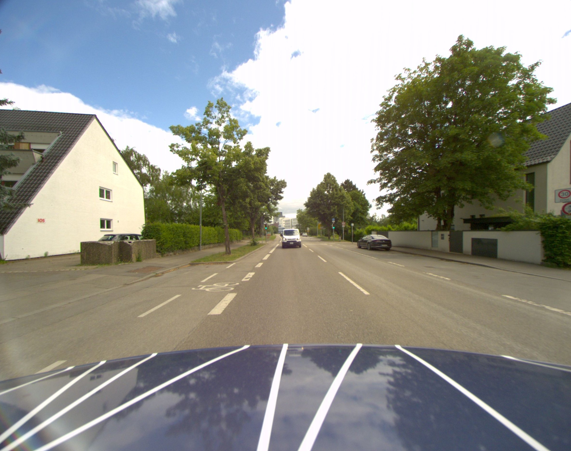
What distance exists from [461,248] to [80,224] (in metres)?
27.8

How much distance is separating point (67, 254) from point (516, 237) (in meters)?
27.7

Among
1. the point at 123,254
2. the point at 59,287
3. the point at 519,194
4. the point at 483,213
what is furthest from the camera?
the point at 483,213

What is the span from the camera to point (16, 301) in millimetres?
5510

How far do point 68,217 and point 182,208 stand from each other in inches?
754

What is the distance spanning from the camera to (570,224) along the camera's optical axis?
9.38 m

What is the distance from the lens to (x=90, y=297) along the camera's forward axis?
616cm

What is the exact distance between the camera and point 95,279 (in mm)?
7956

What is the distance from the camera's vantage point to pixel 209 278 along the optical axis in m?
8.49

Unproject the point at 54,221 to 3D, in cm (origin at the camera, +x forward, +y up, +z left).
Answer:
(1464, 23, 1545)

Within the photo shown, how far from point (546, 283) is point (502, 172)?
8.64 m

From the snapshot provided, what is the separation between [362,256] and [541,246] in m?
8.35

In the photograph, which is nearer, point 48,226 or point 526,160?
point 48,226

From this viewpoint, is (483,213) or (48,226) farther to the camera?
(483,213)

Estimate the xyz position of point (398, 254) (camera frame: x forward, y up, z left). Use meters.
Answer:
(16.61, -2.28, -8.67)

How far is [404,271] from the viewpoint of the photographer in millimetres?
9308

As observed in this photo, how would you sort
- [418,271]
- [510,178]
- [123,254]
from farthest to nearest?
[510,178], [123,254], [418,271]

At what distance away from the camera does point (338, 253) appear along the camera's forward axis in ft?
56.7

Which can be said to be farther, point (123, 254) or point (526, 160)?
point (526, 160)

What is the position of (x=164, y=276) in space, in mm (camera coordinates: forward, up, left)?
(9179, -2178, 5146)

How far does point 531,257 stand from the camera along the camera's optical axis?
10.3 meters

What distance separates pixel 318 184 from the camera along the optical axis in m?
43.5

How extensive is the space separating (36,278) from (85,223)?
1163cm
